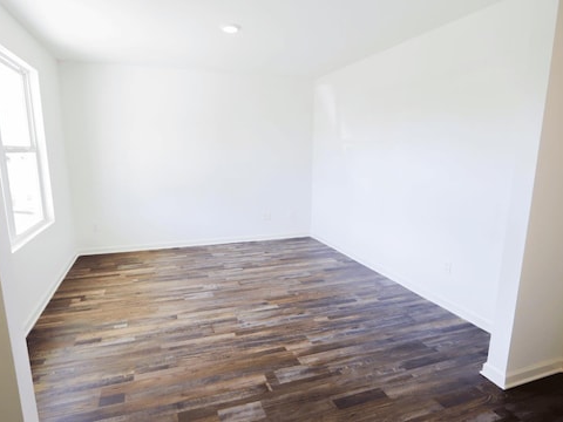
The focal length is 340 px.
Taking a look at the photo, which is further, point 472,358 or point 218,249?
point 218,249

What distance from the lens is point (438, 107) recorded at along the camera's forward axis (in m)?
3.02

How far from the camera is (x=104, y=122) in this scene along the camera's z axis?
422 centimetres

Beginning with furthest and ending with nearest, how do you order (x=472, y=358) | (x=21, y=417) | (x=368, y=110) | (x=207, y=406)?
(x=368, y=110) → (x=472, y=358) → (x=207, y=406) → (x=21, y=417)

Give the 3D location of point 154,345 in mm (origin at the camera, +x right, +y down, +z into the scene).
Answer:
(-930, 978, 2420)

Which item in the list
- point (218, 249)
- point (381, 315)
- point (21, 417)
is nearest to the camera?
point (21, 417)

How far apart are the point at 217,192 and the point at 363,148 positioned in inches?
84.0

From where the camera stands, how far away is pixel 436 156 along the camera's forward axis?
3061 millimetres

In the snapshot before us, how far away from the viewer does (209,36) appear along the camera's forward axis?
3.09 metres

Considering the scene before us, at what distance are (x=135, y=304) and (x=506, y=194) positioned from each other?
317 cm

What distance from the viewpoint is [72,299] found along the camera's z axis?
3.11 meters

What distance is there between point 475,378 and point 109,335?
2561 mm

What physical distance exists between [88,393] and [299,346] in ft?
4.47

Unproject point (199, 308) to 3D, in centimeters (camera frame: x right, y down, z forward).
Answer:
(-73, 88, 299)

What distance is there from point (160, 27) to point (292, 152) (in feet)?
8.94

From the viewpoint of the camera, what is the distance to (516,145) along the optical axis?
76.6 inches

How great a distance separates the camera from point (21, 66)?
9.74 ft

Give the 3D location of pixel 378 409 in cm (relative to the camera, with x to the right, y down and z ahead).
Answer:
(53, 110, 187)

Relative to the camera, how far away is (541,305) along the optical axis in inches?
81.6

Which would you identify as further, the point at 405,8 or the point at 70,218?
the point at 70,218

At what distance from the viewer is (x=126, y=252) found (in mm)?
4527

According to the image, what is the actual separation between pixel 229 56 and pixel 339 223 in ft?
8.31

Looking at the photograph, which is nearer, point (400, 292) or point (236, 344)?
point (236, 344)
